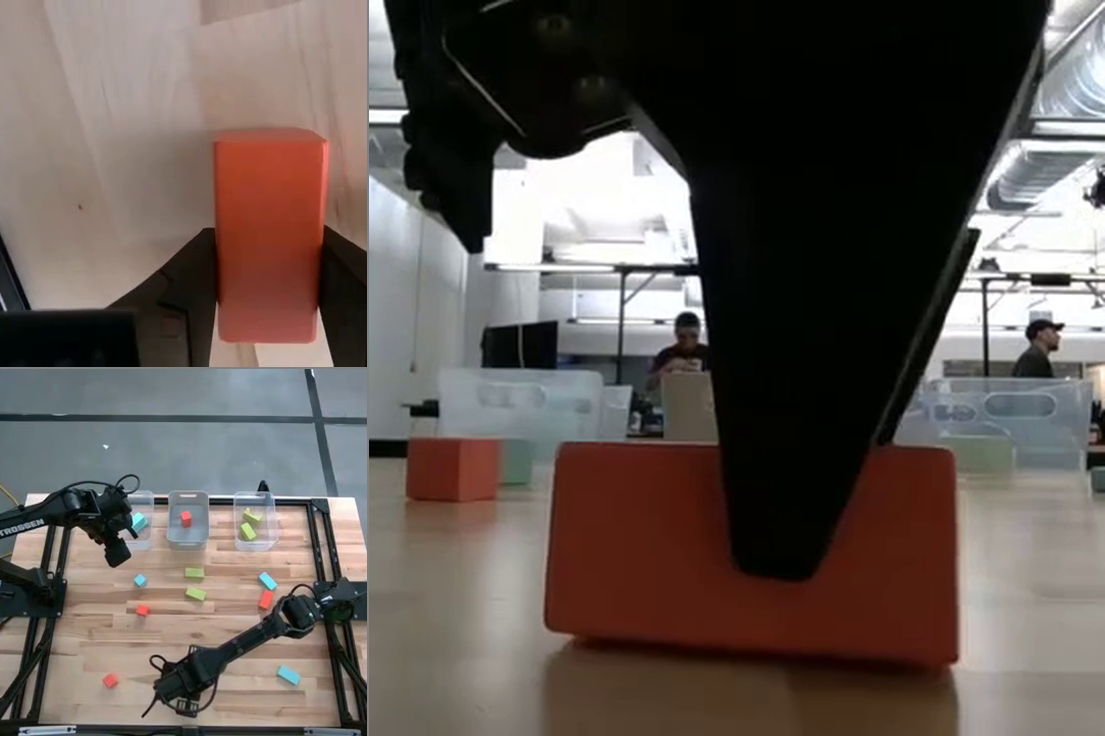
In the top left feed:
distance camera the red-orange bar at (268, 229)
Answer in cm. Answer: About 8.5 cm from the camera.
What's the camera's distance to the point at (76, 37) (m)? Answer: Its depth is about 0.122 m.
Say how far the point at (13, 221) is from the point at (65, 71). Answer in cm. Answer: Somewhere around 6.7 cm.
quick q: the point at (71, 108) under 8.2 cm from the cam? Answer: No
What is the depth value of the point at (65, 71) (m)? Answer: Roughly 0.126 m.
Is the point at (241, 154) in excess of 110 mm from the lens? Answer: No
